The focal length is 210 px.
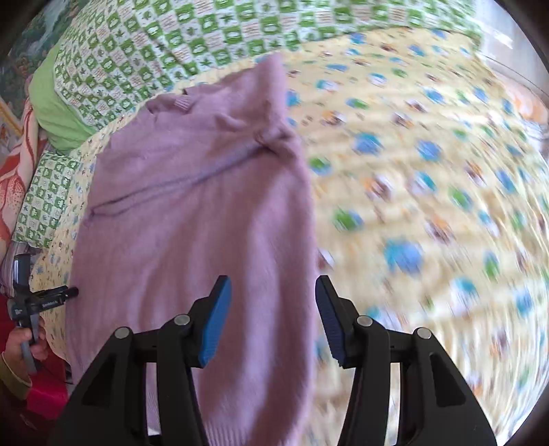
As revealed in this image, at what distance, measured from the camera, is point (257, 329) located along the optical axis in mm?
144

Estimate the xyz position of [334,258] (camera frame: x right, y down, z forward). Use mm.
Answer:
(50, 26, 167)

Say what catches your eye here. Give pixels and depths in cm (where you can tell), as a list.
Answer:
- bedspread (429, 206): 16.1 cm
- green pillow (55, 113)
- green-and-white checked cover (206, 45)
- sweater (192, 220): 23.6 cm

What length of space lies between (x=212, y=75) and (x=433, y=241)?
0.476 metres

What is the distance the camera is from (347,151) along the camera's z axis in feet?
0.698

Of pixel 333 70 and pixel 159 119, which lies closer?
pixel 333 70

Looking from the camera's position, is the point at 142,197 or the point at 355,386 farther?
the point at 142,197

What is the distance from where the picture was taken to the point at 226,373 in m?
0.135

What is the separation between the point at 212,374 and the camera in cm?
13.8

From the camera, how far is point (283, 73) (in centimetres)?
26.6

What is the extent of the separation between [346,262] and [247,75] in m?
0.322

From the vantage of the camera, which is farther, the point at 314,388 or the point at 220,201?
the point at 220,201

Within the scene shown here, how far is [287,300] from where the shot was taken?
0.495 ft

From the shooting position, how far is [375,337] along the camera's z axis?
6.4cm

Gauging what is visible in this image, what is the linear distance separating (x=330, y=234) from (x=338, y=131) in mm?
134

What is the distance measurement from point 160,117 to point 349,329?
43.5cm

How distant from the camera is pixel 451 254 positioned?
5.40 inches

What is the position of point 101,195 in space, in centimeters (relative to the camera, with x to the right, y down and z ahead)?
(-34.2, -6.2, 31.5)
